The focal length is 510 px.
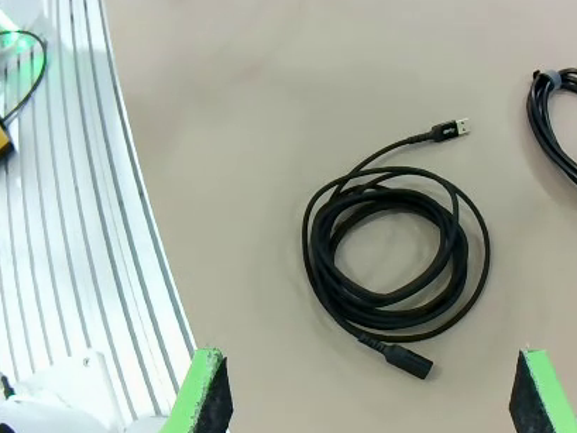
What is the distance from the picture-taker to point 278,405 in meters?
0.355

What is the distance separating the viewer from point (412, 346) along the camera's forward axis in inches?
13.97

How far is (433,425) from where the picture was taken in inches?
12.89

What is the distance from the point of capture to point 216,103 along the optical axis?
19.11 inches

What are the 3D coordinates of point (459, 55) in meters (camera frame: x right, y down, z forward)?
(0.164, -0.160, 0.461)

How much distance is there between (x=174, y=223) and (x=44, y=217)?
325 millimetres

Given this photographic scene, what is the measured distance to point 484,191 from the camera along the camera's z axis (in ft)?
1.299

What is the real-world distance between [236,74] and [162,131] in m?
0.093

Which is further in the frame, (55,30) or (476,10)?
(55,30)

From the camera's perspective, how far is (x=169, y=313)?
557 millimetres

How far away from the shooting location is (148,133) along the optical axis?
0.486m

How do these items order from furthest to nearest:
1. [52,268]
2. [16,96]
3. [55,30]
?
[55,30] > [16,96] > [52,268]

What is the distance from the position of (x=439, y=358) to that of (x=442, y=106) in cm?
22.6

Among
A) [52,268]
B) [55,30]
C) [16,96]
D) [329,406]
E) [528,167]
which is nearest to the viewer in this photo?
[329,406]

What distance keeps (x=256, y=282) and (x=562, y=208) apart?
259 millimetres

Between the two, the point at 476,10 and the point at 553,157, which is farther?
the point at 476,10

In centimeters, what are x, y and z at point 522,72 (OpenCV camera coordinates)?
(22.2, -14.2, 44.0)

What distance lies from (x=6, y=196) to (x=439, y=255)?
0.633 m

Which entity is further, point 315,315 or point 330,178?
point 330,178

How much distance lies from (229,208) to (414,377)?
0.675 feet

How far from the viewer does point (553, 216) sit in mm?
375

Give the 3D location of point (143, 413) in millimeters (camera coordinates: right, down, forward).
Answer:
(-163, 212, 511)

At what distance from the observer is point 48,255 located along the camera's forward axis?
62.6cm
